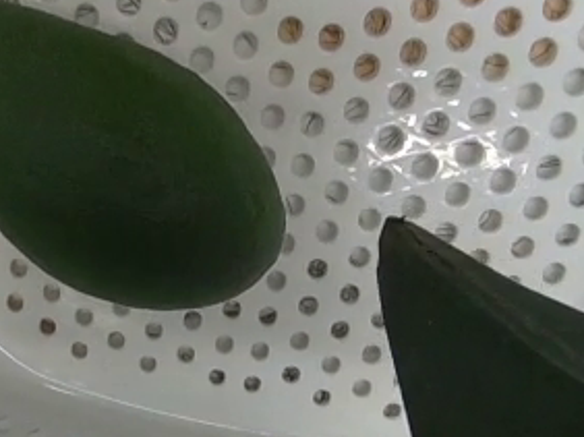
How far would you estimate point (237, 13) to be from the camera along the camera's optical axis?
0.207 m

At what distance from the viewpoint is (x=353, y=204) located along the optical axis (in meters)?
0.230

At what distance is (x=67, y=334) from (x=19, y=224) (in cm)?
7.6

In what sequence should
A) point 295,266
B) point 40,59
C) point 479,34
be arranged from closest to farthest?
point 40,59, point 479,34, point 295,266

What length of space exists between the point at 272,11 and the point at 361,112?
3.7 cm

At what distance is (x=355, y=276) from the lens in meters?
0.239

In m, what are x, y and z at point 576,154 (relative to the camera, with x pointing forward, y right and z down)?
(0.227, 0.074, -0.018)

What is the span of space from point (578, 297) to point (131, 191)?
0.446ft

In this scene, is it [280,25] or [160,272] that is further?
[280,25]

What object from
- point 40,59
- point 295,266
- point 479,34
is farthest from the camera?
point 295,266

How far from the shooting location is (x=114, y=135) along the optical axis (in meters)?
0.175

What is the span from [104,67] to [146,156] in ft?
0.074

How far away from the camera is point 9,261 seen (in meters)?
0.234

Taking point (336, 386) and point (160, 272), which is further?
point (336, 386)

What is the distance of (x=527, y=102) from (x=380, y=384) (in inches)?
3.66

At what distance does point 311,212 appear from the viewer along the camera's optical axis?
0.758 ft

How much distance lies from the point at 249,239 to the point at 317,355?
0.072 metres

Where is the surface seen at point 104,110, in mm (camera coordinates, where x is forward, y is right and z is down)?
(175, -41, -24)

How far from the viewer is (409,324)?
5.41 inches

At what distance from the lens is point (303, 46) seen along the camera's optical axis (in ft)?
0.694

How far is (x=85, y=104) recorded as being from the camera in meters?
0.173

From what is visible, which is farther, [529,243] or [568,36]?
[529,243]

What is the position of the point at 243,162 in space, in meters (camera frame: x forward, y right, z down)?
(0.188, -0.011, -0.013)
